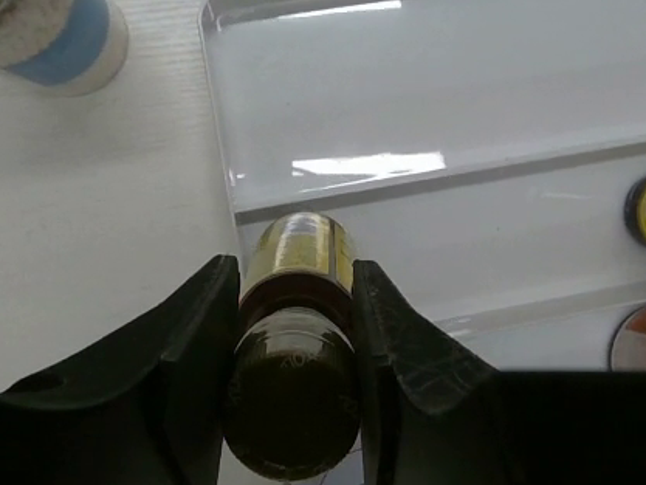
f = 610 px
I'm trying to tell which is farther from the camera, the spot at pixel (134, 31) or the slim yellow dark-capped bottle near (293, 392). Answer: the spot at pixel (134, 31)
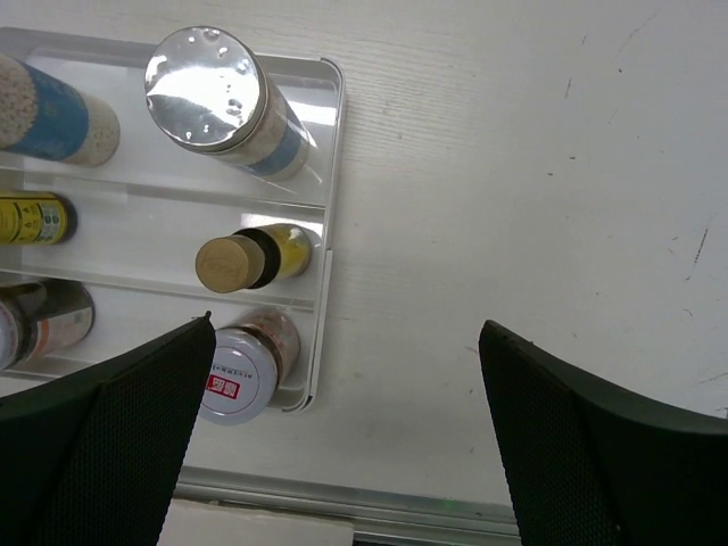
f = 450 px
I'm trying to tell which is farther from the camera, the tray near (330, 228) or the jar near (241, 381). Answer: the tray
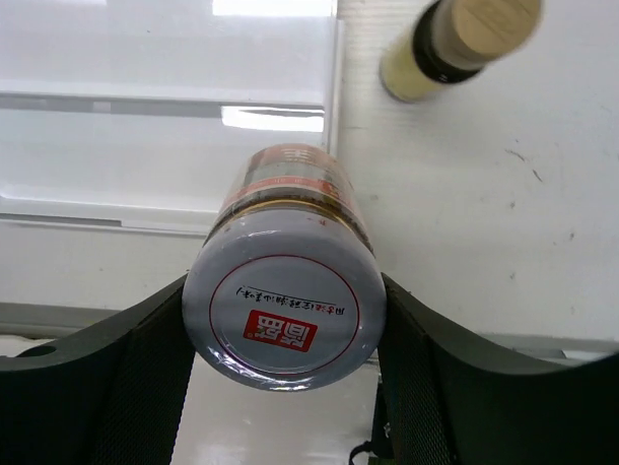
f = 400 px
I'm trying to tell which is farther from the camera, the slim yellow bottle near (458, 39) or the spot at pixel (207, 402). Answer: the spot at pixel (207, 402)
